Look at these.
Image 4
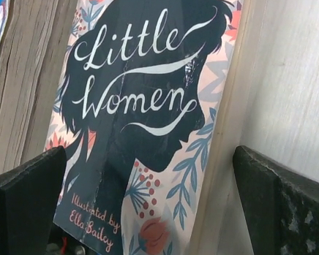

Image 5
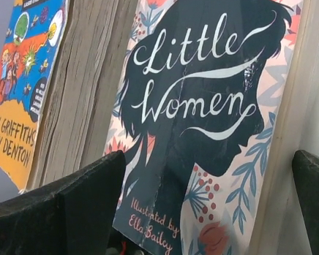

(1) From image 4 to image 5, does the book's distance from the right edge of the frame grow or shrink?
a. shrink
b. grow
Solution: a
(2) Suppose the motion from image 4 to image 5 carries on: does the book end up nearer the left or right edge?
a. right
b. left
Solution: a
